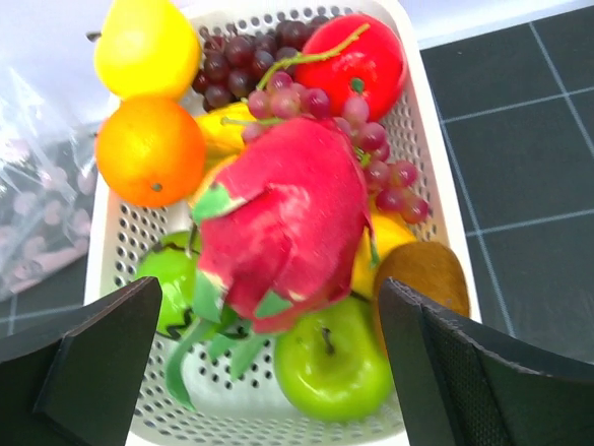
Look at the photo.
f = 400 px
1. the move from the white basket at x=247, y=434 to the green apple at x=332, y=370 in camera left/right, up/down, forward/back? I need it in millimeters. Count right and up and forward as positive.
[+51, +45, -17]
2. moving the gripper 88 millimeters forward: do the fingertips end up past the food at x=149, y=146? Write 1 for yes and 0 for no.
0
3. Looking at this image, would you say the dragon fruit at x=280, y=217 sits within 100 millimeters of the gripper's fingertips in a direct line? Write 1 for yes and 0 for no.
1
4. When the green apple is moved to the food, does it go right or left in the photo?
left
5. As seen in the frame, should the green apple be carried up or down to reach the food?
up
